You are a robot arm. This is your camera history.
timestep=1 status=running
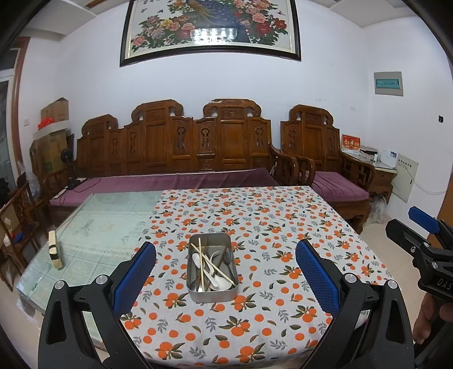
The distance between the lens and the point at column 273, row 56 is 1.249 meters.
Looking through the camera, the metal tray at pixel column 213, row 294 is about 0.343 meters away.
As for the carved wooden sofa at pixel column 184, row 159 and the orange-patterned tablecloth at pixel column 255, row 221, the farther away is the carved wooden sofa.
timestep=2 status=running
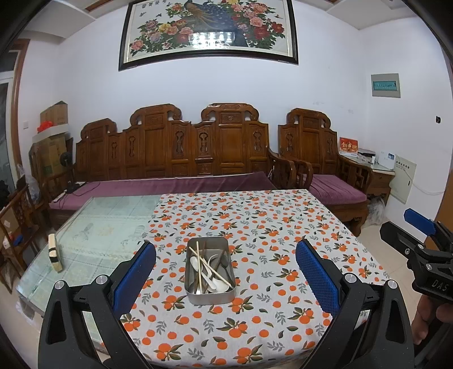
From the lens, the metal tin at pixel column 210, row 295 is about 0.344 meters away.
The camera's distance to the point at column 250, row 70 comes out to 1.334 meters.
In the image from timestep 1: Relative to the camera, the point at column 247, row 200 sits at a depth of 0.818 meters.
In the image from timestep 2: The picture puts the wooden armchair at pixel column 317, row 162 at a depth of 1.594 meters.
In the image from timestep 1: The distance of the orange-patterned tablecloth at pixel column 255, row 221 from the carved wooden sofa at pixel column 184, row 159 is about 1.061 meters.
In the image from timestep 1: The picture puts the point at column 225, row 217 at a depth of 0.697 meters.
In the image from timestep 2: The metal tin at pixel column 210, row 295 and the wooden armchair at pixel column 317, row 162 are 1.675 meters apart.
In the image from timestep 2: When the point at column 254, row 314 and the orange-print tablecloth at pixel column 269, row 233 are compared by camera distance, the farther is the orange-print tablecloth at pixel column 269, row 233.
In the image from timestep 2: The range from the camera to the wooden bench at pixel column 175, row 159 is 1.515 meters.
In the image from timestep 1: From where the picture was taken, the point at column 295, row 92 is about 1.406 meters away.
